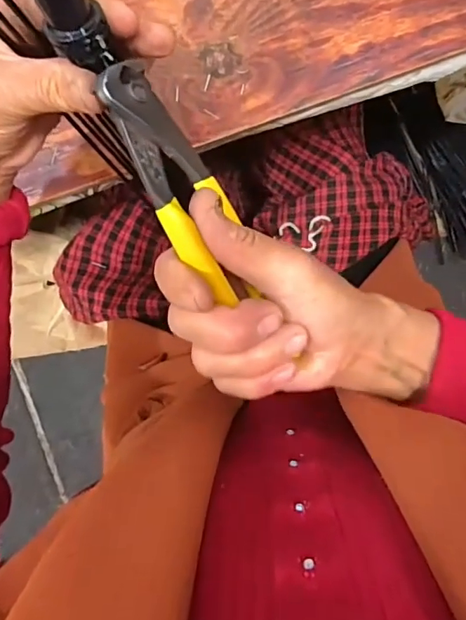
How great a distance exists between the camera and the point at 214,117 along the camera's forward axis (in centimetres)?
36.9

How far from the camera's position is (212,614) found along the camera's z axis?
0.184 m

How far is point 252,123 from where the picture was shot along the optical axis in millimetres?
370

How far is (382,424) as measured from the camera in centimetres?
23.9

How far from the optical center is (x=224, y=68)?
36.4 cm

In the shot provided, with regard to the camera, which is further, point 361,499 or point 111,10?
point 361,499

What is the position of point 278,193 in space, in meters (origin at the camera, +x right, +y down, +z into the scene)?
(0.059, -0.150, 0.603)

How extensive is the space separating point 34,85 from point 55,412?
1.177 metres

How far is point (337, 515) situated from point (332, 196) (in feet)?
1.254

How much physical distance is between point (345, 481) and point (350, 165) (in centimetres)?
41.4

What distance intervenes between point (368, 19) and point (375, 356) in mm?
264

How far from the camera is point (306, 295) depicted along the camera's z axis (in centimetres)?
23.0

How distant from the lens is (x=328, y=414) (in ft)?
0.986

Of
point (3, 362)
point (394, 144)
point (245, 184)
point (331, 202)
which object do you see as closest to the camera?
point (3, 362)

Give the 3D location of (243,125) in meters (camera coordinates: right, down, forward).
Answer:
(0.008, -0.146, 0.370)

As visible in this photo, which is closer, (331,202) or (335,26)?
(335,26)

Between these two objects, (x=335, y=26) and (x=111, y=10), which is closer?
(x=111, y=10)

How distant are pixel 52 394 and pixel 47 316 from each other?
0.482 meters

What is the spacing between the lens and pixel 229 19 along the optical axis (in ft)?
1.168

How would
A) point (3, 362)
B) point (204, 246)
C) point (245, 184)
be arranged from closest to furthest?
1. point (204, 246)
2. point (3, 362)
3. point (245, 184)

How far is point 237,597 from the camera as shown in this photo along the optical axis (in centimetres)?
18.9

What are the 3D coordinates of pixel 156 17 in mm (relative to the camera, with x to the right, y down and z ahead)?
(-60, -231, 363)

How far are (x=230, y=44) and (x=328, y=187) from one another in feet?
0.692
